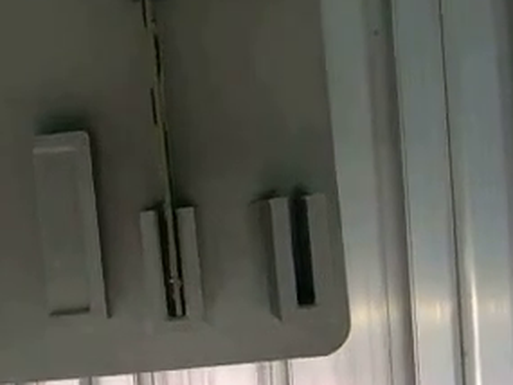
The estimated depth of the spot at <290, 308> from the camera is 201 mm.
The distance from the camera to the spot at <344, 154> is 232 mm.
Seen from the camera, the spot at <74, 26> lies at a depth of 218 mm.
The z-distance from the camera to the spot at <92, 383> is 221 mm.
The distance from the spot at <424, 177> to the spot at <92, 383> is 124 mm.
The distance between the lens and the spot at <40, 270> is 212 mm.
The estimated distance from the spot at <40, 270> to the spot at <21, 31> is 74 mm.
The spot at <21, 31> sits 216 mm from the camera.
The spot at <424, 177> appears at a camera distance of 235 mm.
